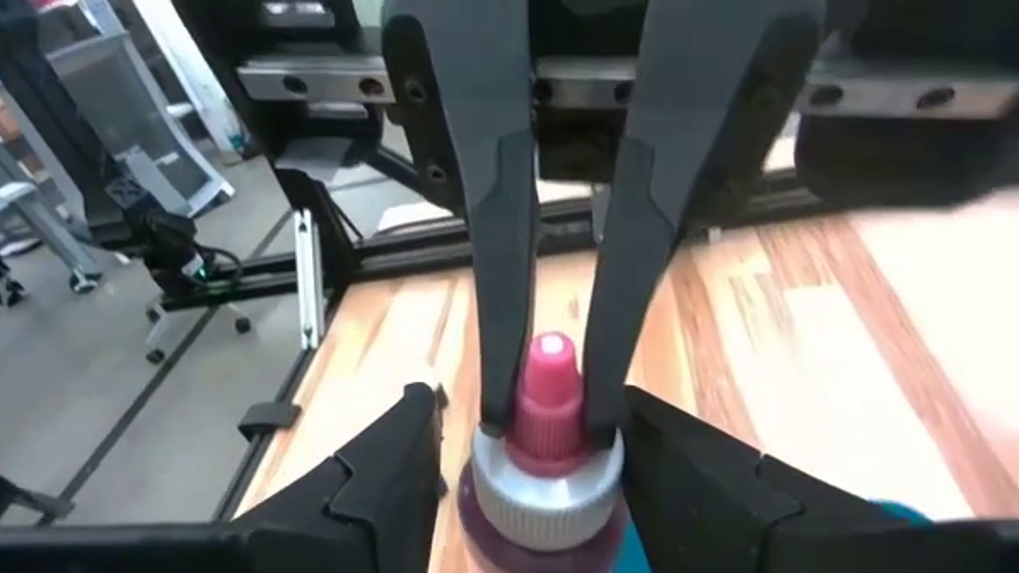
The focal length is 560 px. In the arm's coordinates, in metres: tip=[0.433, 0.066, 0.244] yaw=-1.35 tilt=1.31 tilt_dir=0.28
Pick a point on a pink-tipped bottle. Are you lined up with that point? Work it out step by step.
Pink-tipped bottle: pixel (538, 486)
Spot straight below the gripper: (528, 403)
Gap right in the image ≈ 0.001 m
Gap up in the image ≈ -0.023 m
Image right, in the arm's axes = (cos(yaw), sin(yaw)) = (cos(-1.35), sin(-1.35)) = (0.219, -0.976)
Image up, in the arm's axes = (-sin(yaw), cos(yaw)) = (0.976, 0.219)
Move = gap right × image right + gap up × image up = 0.001 × (0.219, -0.976) + (-0.023) × (0.976, 0.219) = (-0.022, -0.006) m
New position = tip + move = (0.433, 0.066) + (-0.022, -0.006) = (0.411, 0.060) m
Length of the move = √((-0.022)² + (-0.006)²) = 0.023 m
Lined up (within 0.02 m)? 0.023 ≥ 0.02, so no
